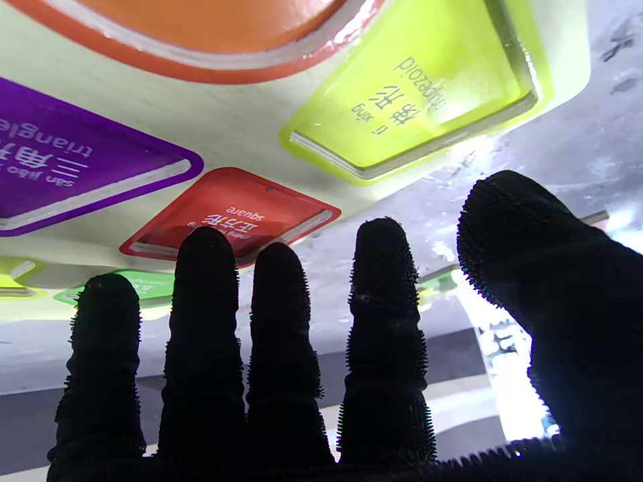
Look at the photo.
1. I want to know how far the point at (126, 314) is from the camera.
The point at (126, 314) sits about 10.2 cm away.
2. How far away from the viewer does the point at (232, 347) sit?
Close to 9.6 cm.
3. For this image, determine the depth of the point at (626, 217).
Somewhere near 22.2 cm.
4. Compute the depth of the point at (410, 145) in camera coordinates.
Looks like 9.1 cm.
